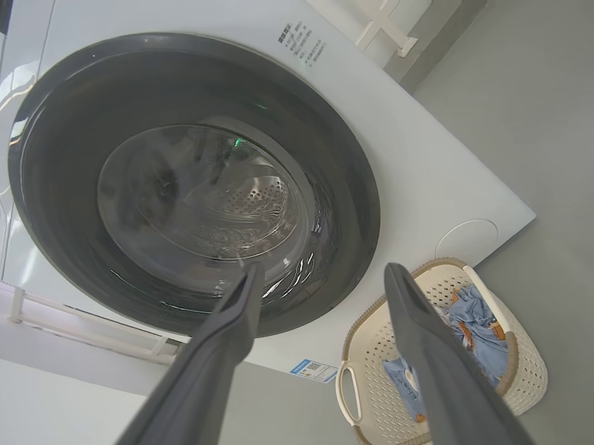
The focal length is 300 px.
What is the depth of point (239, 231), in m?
0.525
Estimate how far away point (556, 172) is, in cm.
53.8
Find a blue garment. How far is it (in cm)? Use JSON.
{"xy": [468, 311], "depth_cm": 46.0}
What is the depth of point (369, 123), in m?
0.387
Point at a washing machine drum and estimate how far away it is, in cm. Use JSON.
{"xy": [190, 170], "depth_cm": 43.6}
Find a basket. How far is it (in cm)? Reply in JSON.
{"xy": [383, 424], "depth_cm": 50.9}
